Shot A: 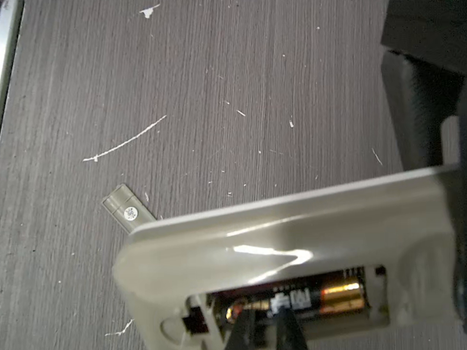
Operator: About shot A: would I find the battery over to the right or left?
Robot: right
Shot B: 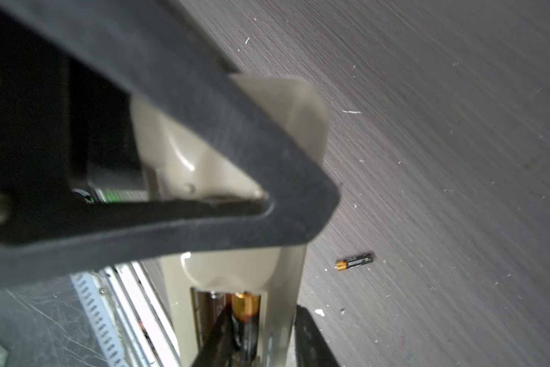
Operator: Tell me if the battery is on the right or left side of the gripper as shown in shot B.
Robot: right
